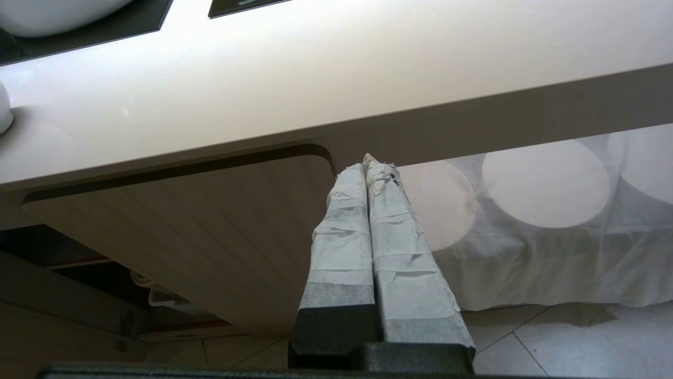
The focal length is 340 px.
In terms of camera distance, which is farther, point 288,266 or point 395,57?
point 288,266

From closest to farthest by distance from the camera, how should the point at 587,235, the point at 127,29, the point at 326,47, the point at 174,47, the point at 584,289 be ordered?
1. the point at 326,47
2. the point at 174,47
3. the point at 127,29
4. the point at 587,235
5. the point at 584,289

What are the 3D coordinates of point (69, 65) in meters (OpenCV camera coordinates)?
(-0.407, -0.188, 0.500)

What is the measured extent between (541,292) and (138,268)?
2.910ft

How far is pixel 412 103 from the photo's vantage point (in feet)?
1.040

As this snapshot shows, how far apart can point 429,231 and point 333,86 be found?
0.430m

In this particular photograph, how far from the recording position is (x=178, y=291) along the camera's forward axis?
67.5cm

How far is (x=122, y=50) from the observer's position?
49.6 centimetres

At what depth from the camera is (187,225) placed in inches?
17.87

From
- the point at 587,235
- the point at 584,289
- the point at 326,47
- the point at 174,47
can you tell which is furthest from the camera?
the point at 584,289

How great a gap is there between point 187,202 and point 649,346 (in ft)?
3.867

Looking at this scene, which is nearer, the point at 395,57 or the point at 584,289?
the point at 395,57

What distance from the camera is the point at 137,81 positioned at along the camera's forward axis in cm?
43.7

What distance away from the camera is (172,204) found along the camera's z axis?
16.16 inches

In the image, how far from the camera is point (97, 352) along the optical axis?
944mm

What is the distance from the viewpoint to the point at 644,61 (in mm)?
295

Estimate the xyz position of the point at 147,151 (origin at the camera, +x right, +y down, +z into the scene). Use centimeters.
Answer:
(-20.1, -4.1, 35.2)

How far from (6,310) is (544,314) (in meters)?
1.371

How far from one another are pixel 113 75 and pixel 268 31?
22.2 cm

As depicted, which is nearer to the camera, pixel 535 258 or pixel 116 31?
pixel 116 31

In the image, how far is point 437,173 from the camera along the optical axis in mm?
767

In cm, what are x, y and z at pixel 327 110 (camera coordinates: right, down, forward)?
(-1.1, -7.9, 33.5)

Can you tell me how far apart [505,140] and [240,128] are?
0.946 ft
